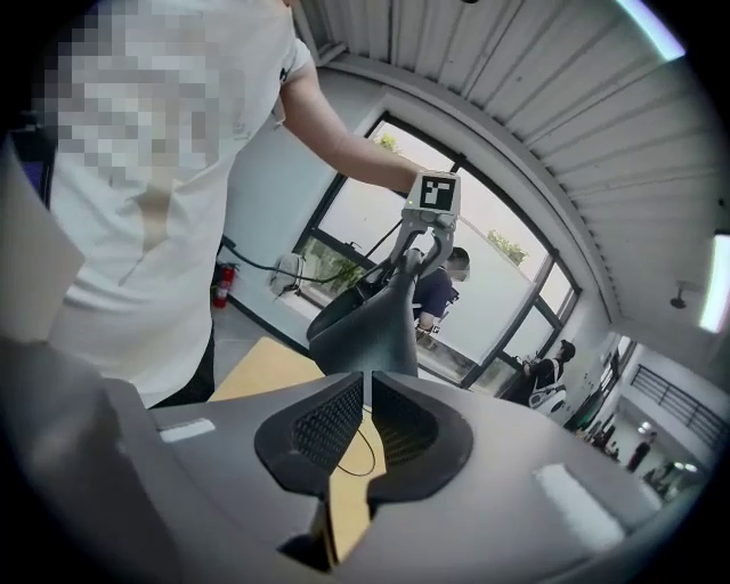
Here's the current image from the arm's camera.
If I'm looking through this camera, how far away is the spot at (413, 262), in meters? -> 0.340 m
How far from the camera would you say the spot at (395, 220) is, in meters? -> 1.658 m
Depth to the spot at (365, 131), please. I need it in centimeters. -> 138.0 cm
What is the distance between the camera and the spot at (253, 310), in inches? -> 63.5 in
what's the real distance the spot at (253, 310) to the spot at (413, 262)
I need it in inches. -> 72.5 in
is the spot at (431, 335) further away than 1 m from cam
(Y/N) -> Y
